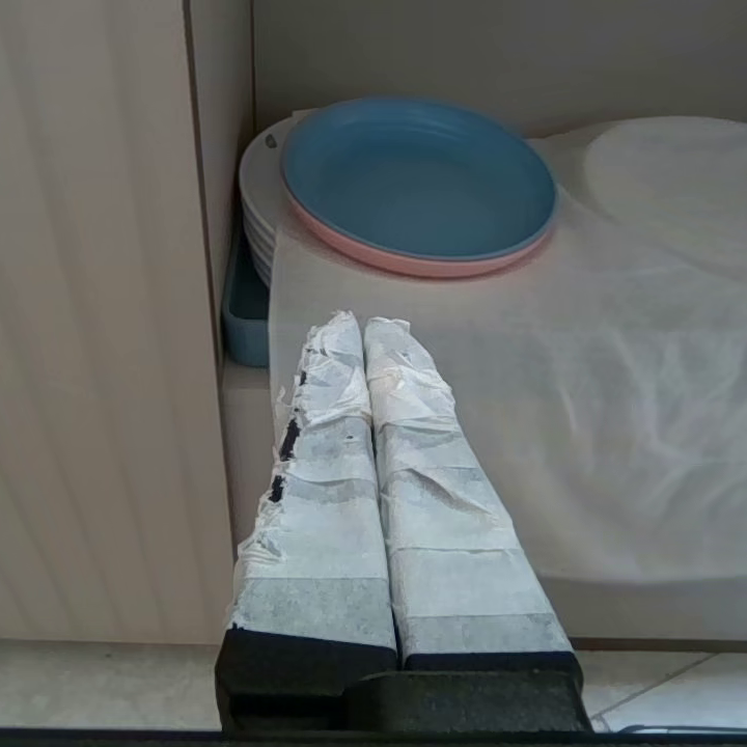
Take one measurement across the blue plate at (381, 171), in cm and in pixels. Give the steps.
Physical size ≈ 19.5 cm
Opposite edges: (284, 153), (555, 204)
Size in the image = √((555 - 284)² + (204 - 153)²) = 276 px
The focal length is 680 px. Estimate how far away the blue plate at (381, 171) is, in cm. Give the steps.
Distance from the camera = focal length × physical size / size in the image = 680 × 19.5 / 276 = 48.0 cm
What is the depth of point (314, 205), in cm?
45.6
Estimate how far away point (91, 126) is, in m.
0.30
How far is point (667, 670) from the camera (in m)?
0.76
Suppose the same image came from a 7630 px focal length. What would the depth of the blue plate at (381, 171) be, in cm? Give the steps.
Distance from the camera = focal length × physical size / size in the image = 7630 × 19.5 / 276 = 539.1 cm
